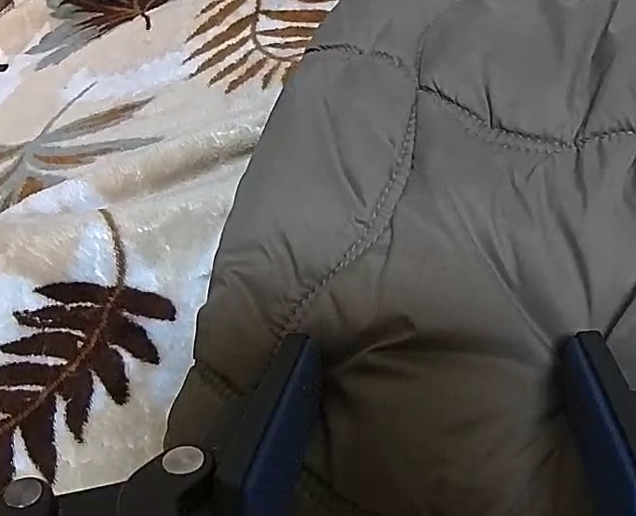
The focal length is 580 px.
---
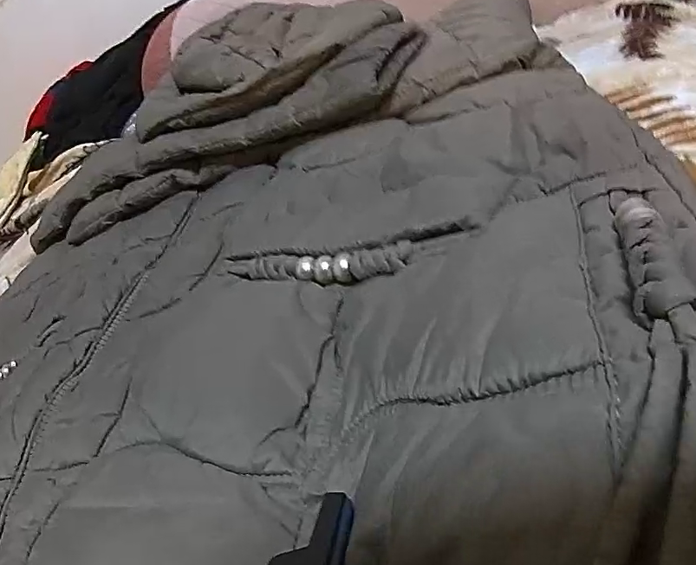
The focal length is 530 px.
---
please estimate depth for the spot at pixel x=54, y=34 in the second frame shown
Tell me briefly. The camera is 99.9 cm from the spot at pixel x=54, y=34 in the second frame shown.
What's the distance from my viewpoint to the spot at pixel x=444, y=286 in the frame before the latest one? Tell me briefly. The depth is 11.4 cm.
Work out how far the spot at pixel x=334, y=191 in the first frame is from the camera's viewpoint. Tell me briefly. Looks like 13.8 cm.
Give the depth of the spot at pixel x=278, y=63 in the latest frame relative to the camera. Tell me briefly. Looks like 38.3 cm.
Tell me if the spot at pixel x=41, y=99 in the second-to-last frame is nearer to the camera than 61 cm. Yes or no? yes
